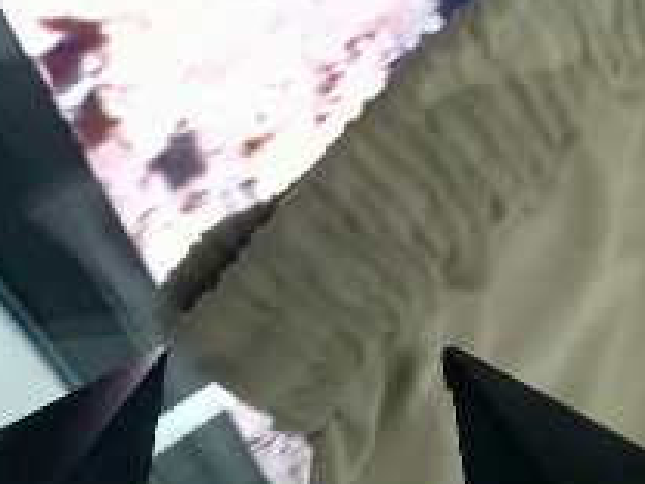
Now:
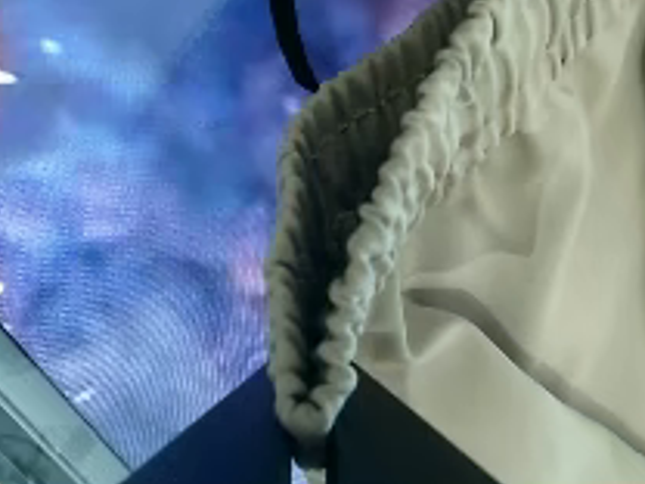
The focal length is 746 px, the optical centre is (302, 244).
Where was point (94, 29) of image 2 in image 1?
out of view
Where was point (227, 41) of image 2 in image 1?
out of view
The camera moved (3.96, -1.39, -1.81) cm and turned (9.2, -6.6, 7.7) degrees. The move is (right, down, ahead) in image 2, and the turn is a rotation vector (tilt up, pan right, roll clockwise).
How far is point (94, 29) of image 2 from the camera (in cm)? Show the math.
Same point in image 1: out of view, so can't triangulate
Estimated depth ~ 16.6 cm
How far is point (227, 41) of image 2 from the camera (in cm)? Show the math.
Same point in image 1: out of view, so can't triangulate
Estimated depth ~ 18.0 cm
